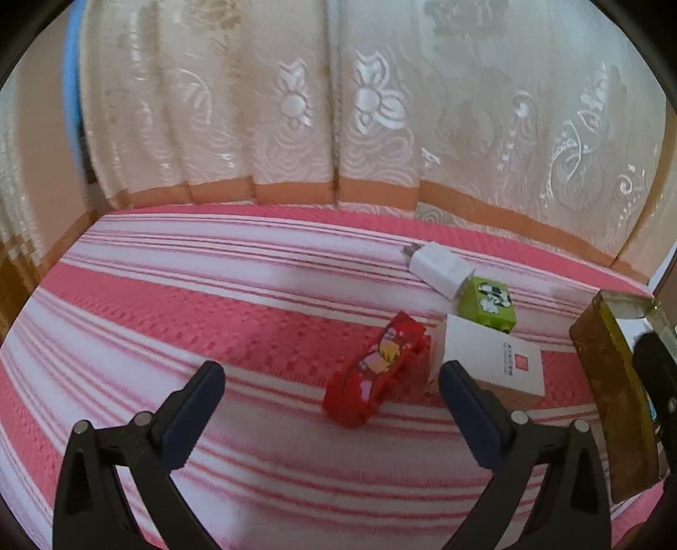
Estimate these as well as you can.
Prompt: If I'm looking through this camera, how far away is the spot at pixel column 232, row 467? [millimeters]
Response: Around 102mm.

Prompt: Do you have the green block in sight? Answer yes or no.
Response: yes

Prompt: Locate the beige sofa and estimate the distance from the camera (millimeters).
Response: I don't see the beige sofa anywhere in the frame.

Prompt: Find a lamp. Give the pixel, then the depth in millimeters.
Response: I can't find the lamp in this picture.

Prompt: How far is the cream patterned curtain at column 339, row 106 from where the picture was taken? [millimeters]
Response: Depth: 199mm.

